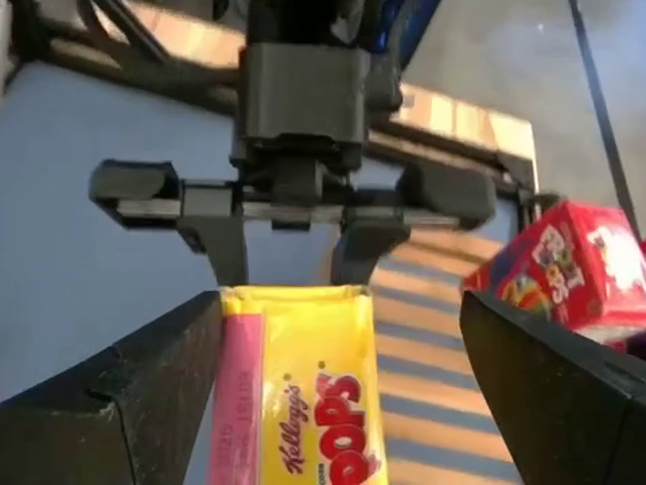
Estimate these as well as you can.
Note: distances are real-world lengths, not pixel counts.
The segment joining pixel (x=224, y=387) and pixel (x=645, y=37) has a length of 386.6 centimeters.
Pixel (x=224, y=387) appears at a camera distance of 11.7 centimeters.
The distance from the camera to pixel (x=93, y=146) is 54.9 centimeters.
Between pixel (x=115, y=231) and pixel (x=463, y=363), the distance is 40.0 centimeters.
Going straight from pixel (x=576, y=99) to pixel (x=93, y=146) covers 263.2 centimeters.
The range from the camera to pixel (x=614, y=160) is 223.1 centimeters.
